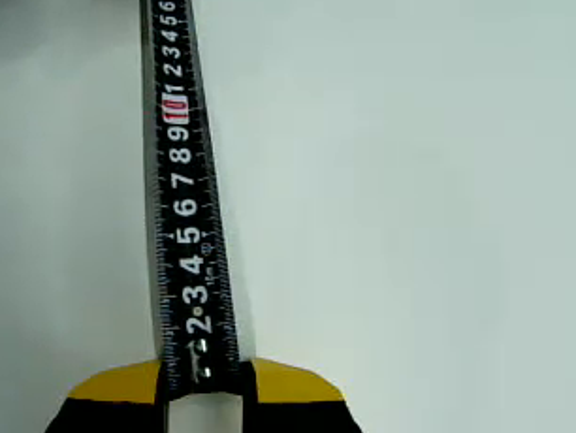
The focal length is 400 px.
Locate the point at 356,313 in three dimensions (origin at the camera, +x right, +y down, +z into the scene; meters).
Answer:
(0.027, 0.037, 0.147)

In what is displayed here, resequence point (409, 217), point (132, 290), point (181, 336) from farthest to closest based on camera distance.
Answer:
point (409, 217)
point (132, 290)
point (181, 336)

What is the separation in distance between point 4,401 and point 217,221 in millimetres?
111

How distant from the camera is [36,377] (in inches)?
4.69

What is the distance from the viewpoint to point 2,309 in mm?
122

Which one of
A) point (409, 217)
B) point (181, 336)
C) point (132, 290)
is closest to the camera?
point (181, 336)

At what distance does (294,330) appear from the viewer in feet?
0.47

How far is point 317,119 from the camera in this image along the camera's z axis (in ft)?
0.54

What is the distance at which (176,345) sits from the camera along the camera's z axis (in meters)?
0.11

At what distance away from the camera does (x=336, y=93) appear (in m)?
0.17

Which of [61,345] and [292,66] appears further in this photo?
[292,66]

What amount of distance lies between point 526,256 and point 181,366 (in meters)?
0.16

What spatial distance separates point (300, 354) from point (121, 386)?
0.230 ft

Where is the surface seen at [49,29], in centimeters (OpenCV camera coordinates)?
(-11.7, -9.3, 15.7)

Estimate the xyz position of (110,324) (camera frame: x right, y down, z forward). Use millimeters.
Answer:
(-62, 41, 130)

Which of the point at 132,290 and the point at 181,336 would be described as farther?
the point at 132,290

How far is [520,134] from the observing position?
0.610ft

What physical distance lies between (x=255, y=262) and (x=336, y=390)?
0.207 ft

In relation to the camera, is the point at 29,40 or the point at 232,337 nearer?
the point at 232,337

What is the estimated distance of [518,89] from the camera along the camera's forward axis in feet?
0.64

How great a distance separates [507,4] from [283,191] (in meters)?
0.21

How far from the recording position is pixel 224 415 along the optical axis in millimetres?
129

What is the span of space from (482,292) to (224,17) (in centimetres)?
17.3
